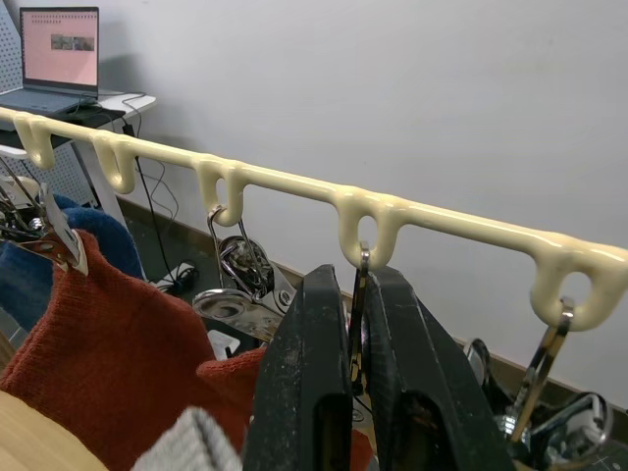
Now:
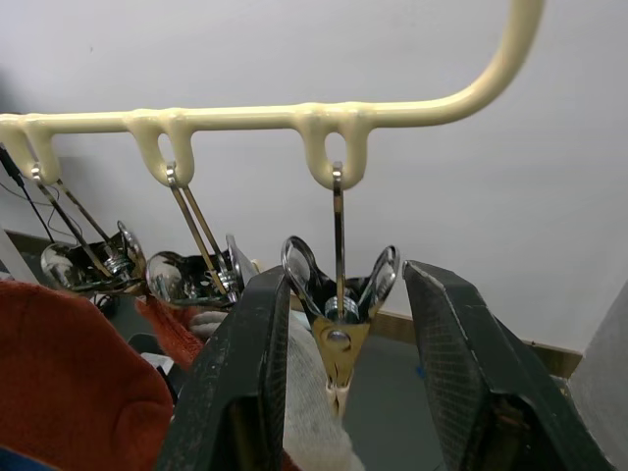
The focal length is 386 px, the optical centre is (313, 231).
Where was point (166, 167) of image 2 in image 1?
moved
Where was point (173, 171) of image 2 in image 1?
moved
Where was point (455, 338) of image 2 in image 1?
on the gripper
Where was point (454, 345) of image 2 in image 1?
on the gripper
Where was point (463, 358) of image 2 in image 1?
on the gripper
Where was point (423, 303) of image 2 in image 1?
on the gripper
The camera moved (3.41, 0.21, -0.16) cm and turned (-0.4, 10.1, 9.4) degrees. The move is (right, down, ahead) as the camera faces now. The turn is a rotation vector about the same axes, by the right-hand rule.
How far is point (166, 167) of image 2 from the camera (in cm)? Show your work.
Match in image 1: it moved, so can't triangulate
Depth by eye ≈ 13.7 cm
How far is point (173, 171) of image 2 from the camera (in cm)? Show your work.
Match in image 1: it moved, so can't triangulate
Depth by eye ≈ 13.8 cm
